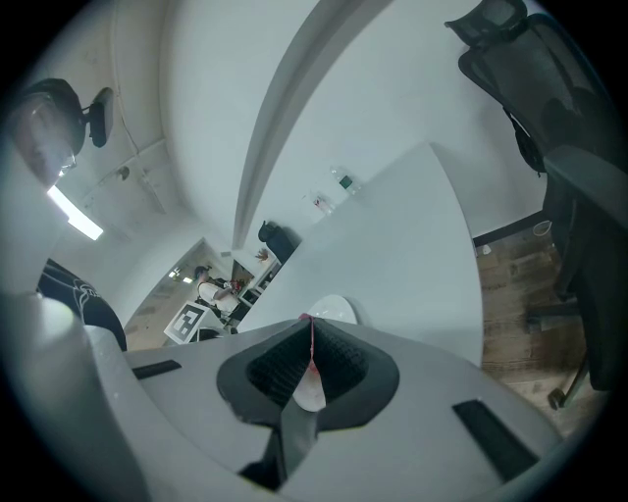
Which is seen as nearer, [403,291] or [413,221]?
[403,291]

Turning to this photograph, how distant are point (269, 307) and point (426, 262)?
1.805 feet

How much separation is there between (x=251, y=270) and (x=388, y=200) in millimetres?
3152

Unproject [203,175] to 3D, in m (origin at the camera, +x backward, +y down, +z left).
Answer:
(-1.327, -0.787, 1.235)

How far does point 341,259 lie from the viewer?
36.0 centimetres

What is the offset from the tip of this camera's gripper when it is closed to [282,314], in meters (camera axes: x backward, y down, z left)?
(-0.291, 0.139, 0.087)

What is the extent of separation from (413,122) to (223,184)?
5.116ft

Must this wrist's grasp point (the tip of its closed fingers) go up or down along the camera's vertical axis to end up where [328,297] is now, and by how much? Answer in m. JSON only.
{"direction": "down", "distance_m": 0.037}

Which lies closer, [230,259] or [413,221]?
[413,221]

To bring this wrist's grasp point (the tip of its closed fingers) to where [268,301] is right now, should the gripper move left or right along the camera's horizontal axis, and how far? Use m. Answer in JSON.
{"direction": "left", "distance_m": 0.204}

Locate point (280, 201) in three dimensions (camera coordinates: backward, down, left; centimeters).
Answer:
(-129.5, -41.2, 31.8)

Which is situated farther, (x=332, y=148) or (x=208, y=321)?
(x=332, y=148)

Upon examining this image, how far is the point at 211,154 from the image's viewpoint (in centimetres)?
103.5

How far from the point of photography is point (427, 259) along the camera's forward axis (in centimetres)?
16.0

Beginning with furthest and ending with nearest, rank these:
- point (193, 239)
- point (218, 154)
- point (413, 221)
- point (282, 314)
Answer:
1. point (193, 239)
2. point (218, 154)
3. point (282, 314)
4. point (413, 221)

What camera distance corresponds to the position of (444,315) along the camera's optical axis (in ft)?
0.33

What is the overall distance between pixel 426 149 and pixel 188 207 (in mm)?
3479

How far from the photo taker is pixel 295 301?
0.39 m

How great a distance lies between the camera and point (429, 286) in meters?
0.13

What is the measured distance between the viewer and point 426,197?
0.803ft

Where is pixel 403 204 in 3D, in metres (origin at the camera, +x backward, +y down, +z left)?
(-0.300, -0.096, -0.200)

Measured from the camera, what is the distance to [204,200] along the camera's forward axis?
5.700 feet

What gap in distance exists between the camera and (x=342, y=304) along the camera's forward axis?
8.36 inches

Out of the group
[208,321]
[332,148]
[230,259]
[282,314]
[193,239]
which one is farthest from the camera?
[230,259]

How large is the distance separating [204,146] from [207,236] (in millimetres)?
2022

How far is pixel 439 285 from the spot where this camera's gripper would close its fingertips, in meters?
0.14

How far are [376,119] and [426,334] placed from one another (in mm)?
833
